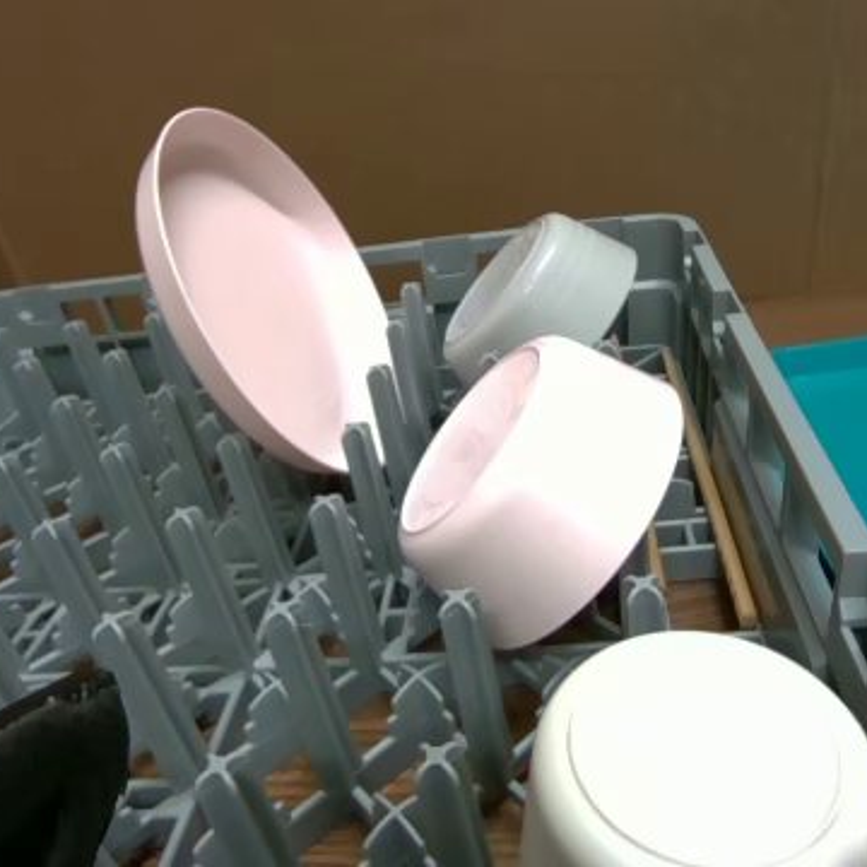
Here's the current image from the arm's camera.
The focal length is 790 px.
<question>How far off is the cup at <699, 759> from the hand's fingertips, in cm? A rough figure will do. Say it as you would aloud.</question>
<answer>Four centimetres</answer>
